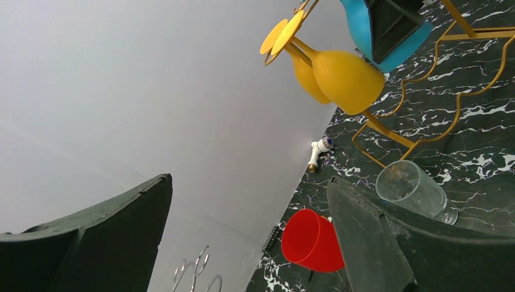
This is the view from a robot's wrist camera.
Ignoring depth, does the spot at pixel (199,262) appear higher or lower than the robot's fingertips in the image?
Lower.
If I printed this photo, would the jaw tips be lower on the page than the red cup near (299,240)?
No.
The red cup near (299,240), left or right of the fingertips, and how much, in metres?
Right by 0.080 m.
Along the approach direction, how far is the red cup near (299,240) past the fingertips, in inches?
About 3.1 in.
